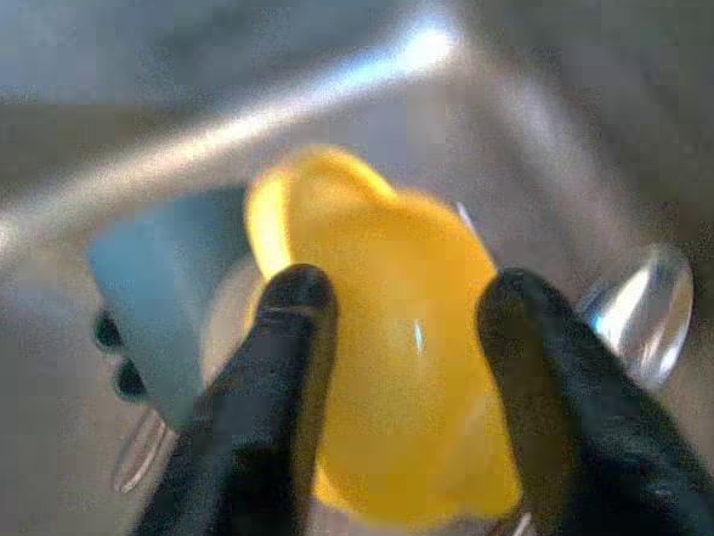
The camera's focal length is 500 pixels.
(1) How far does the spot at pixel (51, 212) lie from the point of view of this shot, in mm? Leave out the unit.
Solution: 278
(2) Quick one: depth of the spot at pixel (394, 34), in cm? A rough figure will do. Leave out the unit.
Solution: 26
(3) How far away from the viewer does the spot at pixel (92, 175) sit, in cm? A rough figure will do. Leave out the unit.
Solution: 28
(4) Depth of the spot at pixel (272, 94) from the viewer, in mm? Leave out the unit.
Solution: 271
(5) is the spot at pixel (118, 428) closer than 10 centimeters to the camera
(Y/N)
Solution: N
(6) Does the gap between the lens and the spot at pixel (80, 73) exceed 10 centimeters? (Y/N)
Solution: Y
